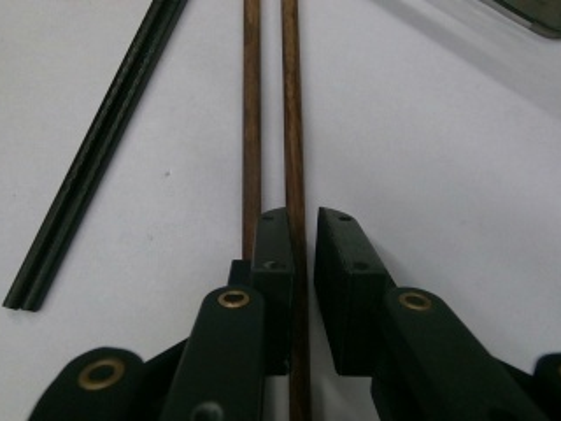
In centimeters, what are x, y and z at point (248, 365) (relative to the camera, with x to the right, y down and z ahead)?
(-0.4, 2.1, 5.1)

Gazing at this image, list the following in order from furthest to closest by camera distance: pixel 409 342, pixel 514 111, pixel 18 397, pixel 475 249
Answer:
1. pixel 514 111
2. pixel 475 249
3. pixel 18 397
4. pixel 409 342

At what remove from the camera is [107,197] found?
0.118 m

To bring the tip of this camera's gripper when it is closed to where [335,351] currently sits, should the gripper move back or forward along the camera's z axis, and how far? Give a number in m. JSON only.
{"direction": "back", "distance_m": 0.035}

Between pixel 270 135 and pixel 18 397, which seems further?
pixel 270 135

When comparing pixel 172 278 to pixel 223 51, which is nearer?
pixel 172 278

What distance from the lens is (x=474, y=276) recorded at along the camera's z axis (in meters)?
0.114

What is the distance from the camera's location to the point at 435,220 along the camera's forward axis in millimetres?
119

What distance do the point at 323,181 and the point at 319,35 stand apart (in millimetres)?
61

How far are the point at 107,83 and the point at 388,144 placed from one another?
0.330 ft

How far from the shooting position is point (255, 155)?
0.402ft

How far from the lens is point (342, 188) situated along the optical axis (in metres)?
0.122

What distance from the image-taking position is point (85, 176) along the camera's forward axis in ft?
0.393

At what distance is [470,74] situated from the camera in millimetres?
142

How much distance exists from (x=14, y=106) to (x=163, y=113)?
2.14 inches

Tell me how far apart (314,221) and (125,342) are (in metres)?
0.062

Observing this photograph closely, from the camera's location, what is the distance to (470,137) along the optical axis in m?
0.132

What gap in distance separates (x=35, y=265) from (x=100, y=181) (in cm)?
3.1

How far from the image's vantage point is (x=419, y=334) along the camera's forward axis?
57 mm

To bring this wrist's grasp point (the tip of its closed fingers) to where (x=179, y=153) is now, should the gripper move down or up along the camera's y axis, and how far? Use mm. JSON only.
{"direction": "up", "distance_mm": 25}

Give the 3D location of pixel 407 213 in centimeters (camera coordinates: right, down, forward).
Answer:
(3.9, 0.1, 11.9)

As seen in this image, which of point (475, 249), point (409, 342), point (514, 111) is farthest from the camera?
point (514, 111)

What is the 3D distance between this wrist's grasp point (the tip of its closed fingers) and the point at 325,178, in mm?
22

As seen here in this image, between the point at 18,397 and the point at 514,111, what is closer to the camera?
the point at 18,397

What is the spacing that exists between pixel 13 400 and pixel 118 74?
105 millimetres

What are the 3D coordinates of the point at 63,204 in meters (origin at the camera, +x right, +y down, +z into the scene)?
(-0.067, -0.002, 0.115)

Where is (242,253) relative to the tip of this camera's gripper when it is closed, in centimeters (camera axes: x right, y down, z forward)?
(-1.5, 0.6, -0.2)
